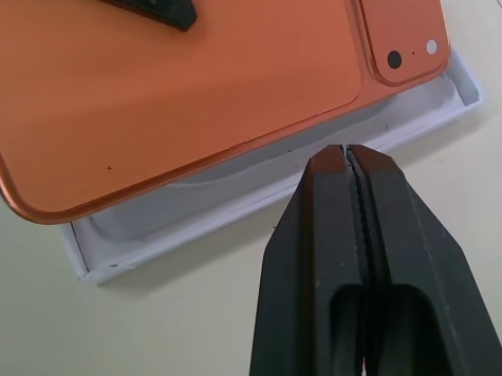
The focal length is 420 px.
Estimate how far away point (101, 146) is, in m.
0.113
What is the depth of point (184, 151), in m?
0.125
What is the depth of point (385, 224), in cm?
6.7
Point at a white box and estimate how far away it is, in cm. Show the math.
Position in the image: (281, 185)
Edge pixels: (70, 259), (474, 78)
Span in the image = sqrt((474 - 70)**2 + (259 - 78)**2) = 443 px
Physical span ~ 20.5 cm
Distance = focal length * physical span / span in the image = 420 * 20.5 / 443 = 19.4 cm
